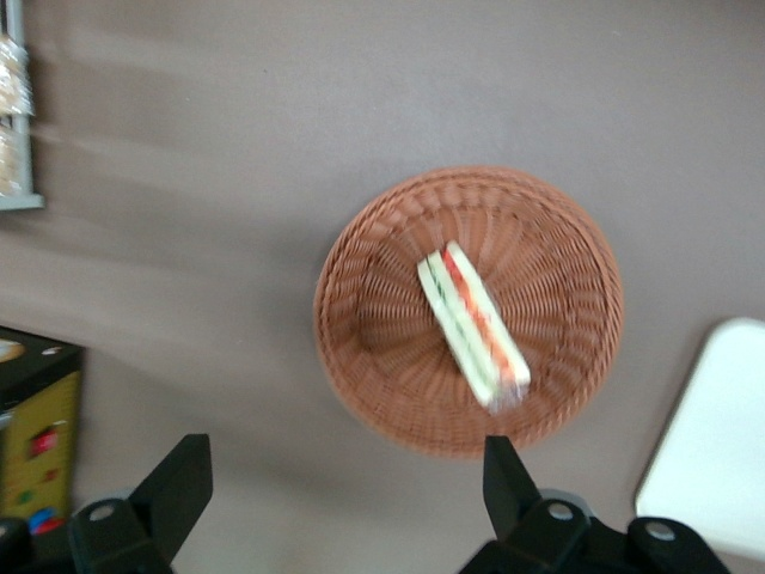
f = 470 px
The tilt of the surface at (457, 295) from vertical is 45°.
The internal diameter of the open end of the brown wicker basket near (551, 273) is 11 inches.
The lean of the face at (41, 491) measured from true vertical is 2°.
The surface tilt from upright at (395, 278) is 86°.
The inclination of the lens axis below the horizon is 77°.
